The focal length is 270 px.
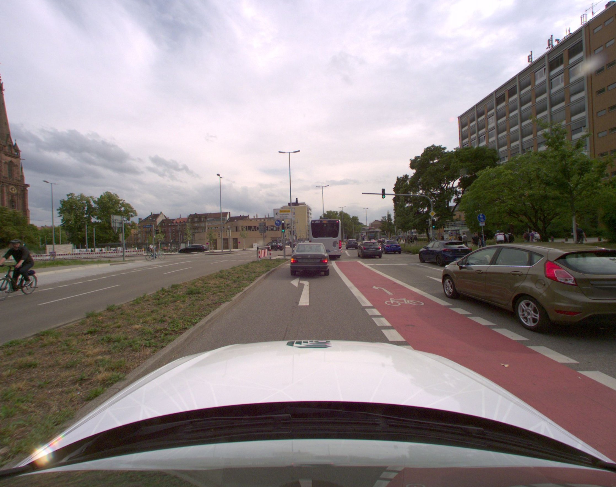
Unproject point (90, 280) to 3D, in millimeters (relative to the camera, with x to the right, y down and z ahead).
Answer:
(-10251, 1726, 12440)

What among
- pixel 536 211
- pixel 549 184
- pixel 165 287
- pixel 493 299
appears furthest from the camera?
pixel 536 211

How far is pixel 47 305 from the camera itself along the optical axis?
22.7ft

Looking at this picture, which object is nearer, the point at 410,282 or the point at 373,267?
the point at 410,282

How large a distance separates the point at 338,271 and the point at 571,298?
9625mm

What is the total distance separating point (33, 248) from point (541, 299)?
1444 cm

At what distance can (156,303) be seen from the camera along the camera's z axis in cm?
598

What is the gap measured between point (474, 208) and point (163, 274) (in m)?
23.3

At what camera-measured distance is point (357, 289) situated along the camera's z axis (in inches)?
324

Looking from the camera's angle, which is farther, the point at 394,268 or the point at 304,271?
the point at 394,268

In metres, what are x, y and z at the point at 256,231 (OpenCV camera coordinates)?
(-14.32, -3.28, 73.46)

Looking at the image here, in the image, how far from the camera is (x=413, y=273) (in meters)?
12.1

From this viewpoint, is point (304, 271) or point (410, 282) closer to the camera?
point (410, 282)

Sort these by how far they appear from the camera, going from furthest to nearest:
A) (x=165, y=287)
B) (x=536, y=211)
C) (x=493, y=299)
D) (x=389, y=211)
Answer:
1. (x=389, y=211)
2. (x=536, y=211)
3. (x=165, y=287)
4. (x=493, y=299)

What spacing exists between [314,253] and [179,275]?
6644 millimetres

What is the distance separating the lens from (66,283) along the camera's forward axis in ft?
39.3

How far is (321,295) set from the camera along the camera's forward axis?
737cm

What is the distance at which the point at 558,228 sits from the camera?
3995 cm

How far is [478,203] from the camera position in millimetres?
23293

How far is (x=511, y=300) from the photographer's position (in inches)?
191

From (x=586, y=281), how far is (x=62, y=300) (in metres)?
11.6

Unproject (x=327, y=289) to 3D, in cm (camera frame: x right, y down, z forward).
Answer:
(61, 142, 838)

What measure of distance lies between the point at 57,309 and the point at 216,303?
3981 millimetres
